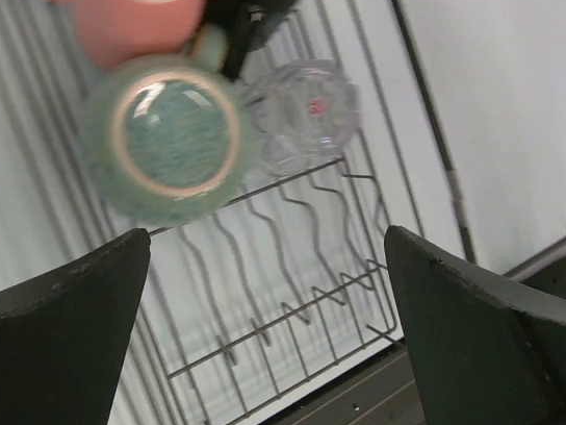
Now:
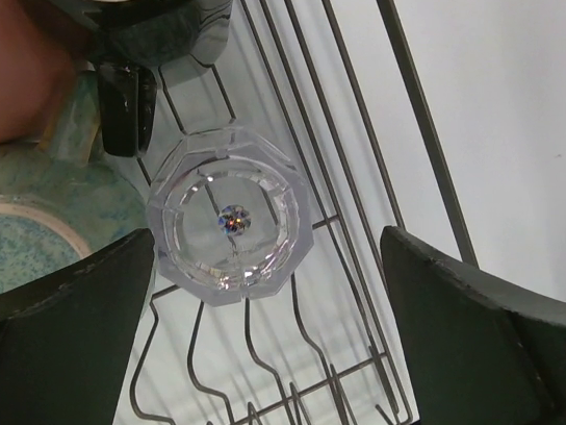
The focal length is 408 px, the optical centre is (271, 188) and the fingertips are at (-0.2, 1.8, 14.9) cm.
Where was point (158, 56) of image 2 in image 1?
[274, 6]
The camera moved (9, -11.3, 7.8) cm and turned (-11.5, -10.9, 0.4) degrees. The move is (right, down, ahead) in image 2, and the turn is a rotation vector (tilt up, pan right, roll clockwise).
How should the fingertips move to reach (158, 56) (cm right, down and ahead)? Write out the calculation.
In image 1: (274, 6)
Lens distortion: small
Corrected for the turn = (274, 6) rotated by (11.5, 10.9, -0.4) degrees = (356, -109)
Shift in x = 356 - 158 = 198 px
Pixels from centre = 356 - 271 = 85 px
Depth = (focal length * move right - pixels from centre * move ahead) / shift = (408 * 9 - 85 * 7.8) / 198 = (3672 - 663) / 198 = 3009 / 198 = 15.2 cm
Right of the camera = (x - centre x) * depth / focal length = (158 - 271) * 15.2 / 408 = -4.2 cm
Down from the camera = (y - centre y) * depth / focal length = (56 - 188) * 15.2 / 408 = -4.9 cm
From the fingertips = (right, down, depth) - fingertips = (-4.2, -4.9, 15.2) - (-0.2, 1.8, 14.9) = (-4.0, -6.7, 0.3) cm
Between the fingers? no
